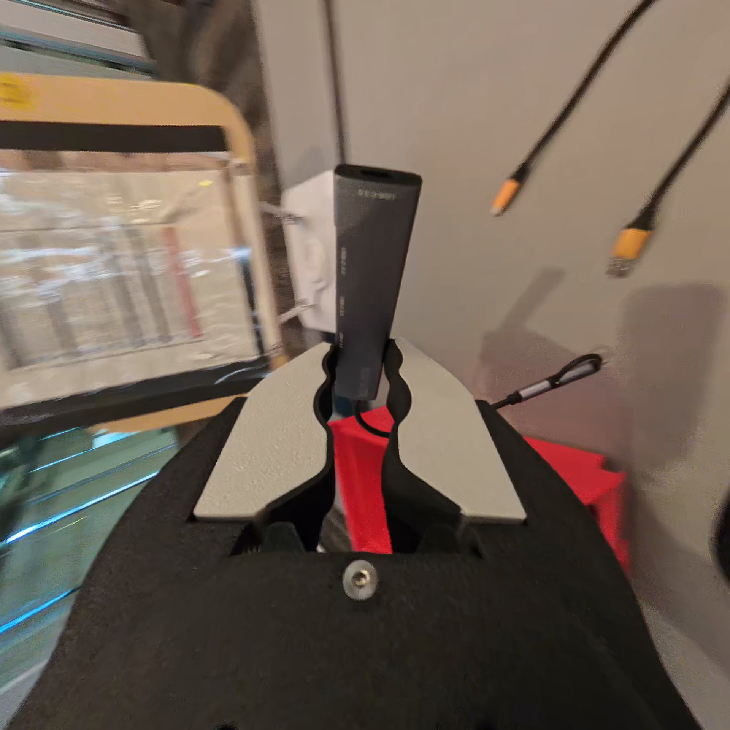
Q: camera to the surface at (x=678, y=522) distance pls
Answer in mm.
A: 231mm
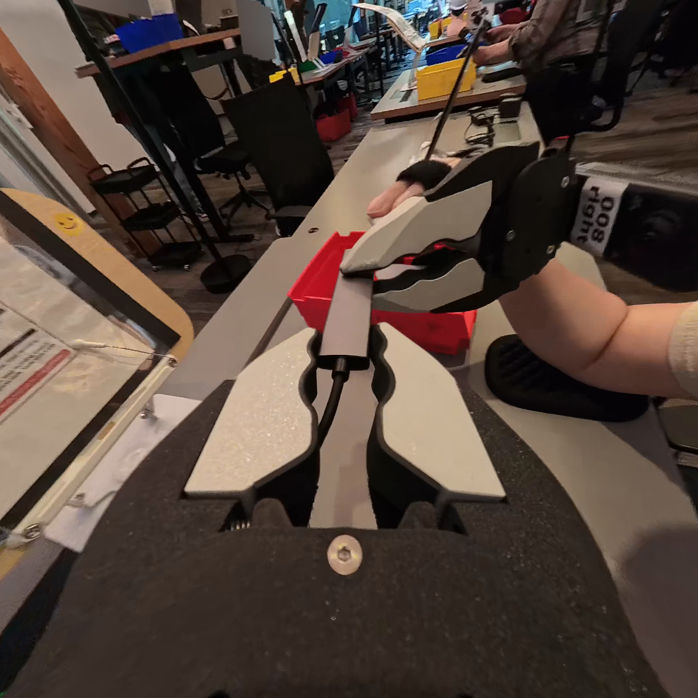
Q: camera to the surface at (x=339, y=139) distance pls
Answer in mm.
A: 4174mm
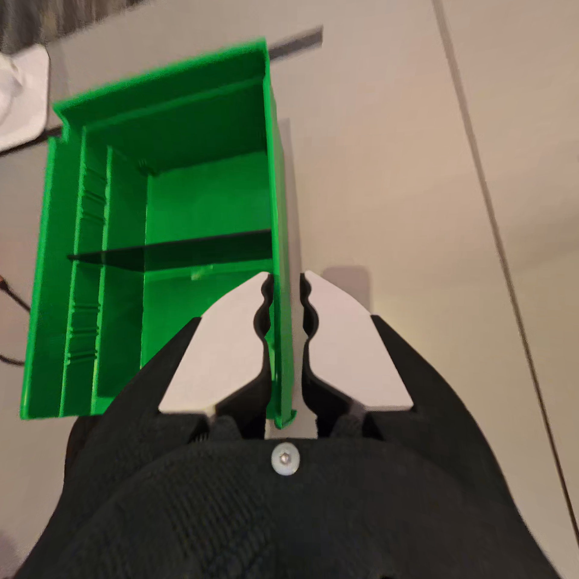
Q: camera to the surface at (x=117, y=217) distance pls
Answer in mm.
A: 264mm
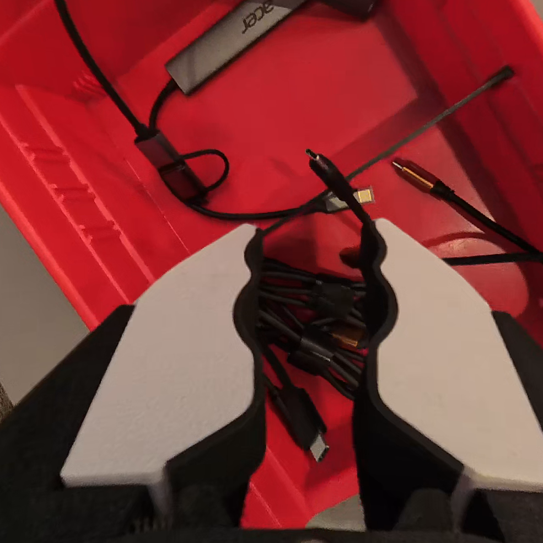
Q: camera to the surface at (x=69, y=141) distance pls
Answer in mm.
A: 252mm
